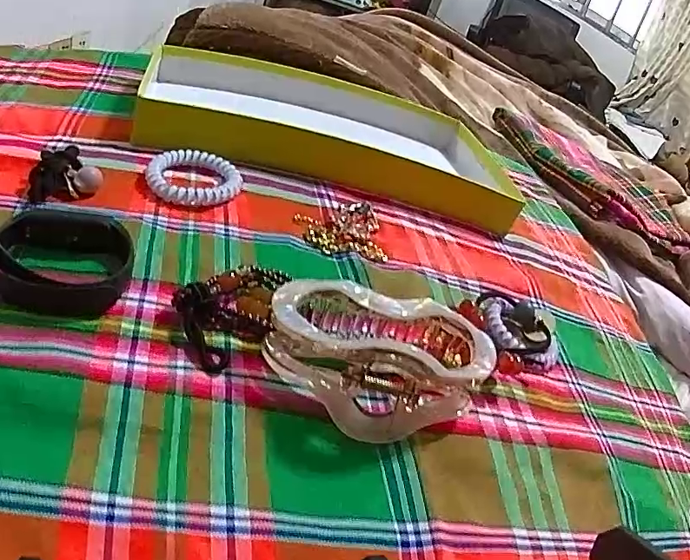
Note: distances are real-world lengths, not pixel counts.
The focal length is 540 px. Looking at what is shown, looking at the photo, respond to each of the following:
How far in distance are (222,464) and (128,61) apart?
417 millimetres

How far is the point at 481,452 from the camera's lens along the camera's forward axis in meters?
0.215

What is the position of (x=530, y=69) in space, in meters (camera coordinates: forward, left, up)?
(2.147, -0.853, 0.954)

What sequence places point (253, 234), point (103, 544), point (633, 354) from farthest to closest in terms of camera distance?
point (633, 354) → point (253, 234) → point (103, 544)

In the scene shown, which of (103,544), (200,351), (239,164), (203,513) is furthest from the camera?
(239,164)

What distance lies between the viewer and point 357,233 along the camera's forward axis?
1.010ft

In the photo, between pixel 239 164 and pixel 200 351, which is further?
pixel 239 164

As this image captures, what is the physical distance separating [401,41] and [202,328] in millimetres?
865

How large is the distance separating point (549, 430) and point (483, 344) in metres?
0.075

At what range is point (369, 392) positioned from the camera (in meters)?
0.198

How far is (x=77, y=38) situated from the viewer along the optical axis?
117.6 centimetres

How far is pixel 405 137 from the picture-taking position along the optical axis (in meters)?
0.493

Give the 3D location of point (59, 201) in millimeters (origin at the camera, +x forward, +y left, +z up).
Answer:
(245, 140, 47)

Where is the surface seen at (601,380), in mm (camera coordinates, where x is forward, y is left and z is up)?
(312, -167, -51)

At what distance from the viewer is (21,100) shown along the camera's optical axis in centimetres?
32.8

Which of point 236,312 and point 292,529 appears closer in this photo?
point 292,529

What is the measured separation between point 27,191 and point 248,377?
0.159 meters

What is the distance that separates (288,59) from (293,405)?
500 millimetres

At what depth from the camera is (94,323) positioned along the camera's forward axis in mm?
190

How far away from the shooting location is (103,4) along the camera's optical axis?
121.6 cm

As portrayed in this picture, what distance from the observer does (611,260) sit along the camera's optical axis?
662 millimetres

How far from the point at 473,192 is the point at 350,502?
262 mm

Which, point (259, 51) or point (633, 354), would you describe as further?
point (259, 51)
